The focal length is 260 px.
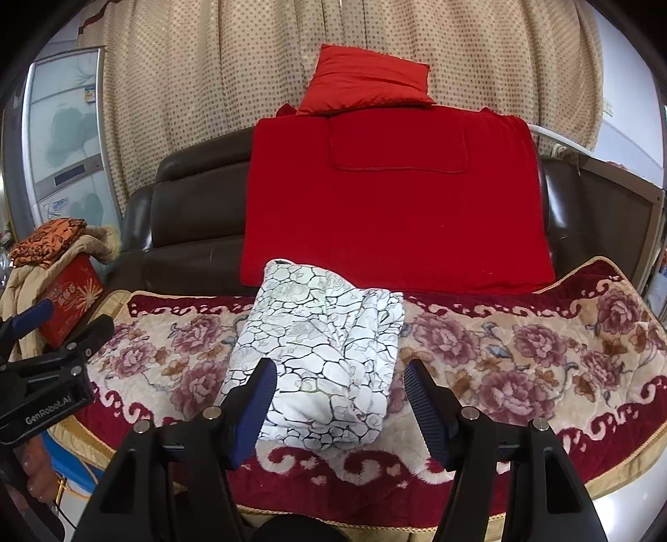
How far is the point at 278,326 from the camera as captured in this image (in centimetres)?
40.4

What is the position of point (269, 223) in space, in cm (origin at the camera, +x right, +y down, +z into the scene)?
(-18.0, -18.3, 63.9)

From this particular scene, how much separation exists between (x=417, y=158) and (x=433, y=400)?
2.176ft

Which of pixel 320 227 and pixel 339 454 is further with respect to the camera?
pixel 320 227

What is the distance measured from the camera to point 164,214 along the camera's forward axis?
73.5 cm

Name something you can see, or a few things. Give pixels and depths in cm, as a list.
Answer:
- red blanket (396,200): 60.7 cm

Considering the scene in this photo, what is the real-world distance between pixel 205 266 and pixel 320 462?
61.1 centimetres

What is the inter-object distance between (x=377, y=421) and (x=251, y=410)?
10.05 inches

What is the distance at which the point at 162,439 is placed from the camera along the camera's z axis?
6.1 cm

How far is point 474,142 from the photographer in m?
0.56

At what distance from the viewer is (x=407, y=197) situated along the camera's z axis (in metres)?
0.60

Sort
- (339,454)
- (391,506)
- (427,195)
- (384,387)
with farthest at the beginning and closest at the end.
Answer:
(427,195) > (384,387) > (339,454) > (391,506)

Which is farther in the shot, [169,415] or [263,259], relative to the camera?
[263,259]

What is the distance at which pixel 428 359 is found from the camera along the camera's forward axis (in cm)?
37.2

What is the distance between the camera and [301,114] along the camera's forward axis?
2.111 feet

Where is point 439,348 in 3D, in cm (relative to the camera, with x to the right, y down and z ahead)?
(17.4, 9.5, 40.7)

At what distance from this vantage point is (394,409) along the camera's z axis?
321 mm

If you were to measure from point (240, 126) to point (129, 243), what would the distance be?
671mm
